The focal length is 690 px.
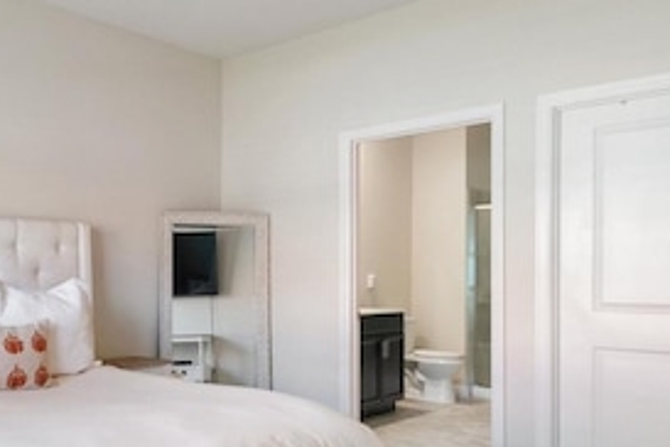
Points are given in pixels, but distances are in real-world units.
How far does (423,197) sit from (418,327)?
4.23 feet

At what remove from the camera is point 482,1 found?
419 centimetres

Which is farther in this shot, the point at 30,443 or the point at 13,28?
the point at 13,28

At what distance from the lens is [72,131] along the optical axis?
4.02 m

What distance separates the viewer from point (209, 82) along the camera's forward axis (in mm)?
5126

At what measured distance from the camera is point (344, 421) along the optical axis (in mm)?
2309

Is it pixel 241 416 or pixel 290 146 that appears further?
pixel 290 146

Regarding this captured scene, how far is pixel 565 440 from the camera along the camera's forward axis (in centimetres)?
389

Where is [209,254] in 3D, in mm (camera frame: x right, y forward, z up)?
(-899, 4814, -217)

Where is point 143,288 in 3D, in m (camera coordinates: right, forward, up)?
(-1.28, 4.43, -0.43)

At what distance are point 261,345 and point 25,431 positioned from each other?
298cm

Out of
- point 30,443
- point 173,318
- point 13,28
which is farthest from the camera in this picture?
point 173,318

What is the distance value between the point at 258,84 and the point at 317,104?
565mm

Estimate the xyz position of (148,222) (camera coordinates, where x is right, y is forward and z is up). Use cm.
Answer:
(-126, 451, 1)

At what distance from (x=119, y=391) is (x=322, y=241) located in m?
2.27

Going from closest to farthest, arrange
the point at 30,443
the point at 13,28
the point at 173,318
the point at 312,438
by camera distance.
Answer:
the point at 30,443 → the point at 312,438 → the point at 13,28 → the point at 173,318

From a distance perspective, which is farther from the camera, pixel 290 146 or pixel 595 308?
pixel 290 146

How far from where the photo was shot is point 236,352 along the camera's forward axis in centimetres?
478

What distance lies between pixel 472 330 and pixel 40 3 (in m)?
4.91

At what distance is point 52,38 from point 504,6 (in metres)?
2.54

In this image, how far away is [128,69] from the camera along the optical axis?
443cm

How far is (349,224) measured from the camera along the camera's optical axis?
4.60m

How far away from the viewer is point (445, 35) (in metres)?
4.29
